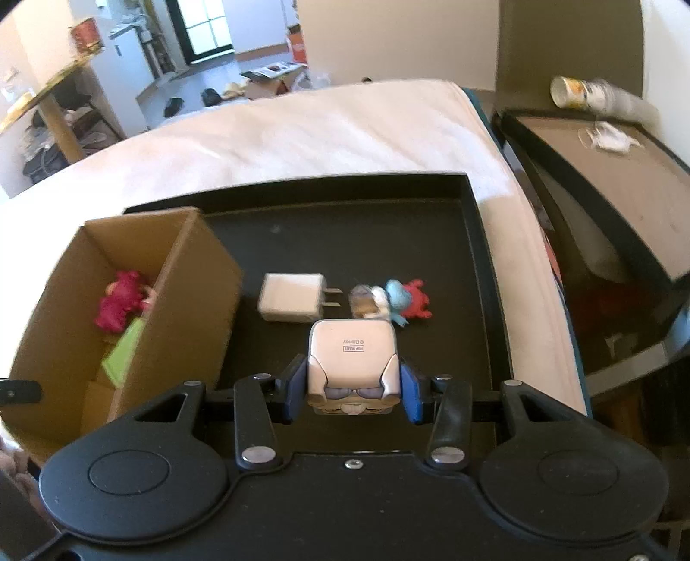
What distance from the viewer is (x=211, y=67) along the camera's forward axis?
2156mm

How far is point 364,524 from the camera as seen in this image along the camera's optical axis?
0.130 ft

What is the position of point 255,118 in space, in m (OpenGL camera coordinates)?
(-0.163, 0.269, -0.455)

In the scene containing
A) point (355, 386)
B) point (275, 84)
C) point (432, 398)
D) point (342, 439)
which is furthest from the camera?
point (275, 84)

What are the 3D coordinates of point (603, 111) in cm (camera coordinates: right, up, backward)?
(47.4, 33.1, -40.8)

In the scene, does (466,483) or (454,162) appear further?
(454,162)

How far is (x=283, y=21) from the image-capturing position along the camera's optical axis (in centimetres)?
181.1

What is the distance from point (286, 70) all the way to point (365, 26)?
42.1cm

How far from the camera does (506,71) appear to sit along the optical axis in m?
0.454

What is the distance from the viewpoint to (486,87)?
4.126ft

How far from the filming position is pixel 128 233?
0.212 meters

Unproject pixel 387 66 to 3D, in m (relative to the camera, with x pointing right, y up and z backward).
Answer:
(0.143, 0.984, -1.207)

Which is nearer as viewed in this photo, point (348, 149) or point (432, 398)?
point (432, 398)

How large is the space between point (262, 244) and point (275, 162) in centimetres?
13.9

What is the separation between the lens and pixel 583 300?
0.297 meters

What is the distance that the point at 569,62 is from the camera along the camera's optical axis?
40.8 centimetres

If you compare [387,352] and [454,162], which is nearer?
[387,352]

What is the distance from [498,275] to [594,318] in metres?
0.267

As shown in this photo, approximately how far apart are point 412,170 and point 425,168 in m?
0.015

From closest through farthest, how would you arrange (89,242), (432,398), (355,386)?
(432,398) < (355,386) < (89,242)

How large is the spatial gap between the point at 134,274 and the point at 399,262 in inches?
9.57

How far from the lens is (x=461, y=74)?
121.6cm

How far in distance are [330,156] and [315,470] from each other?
0.362m
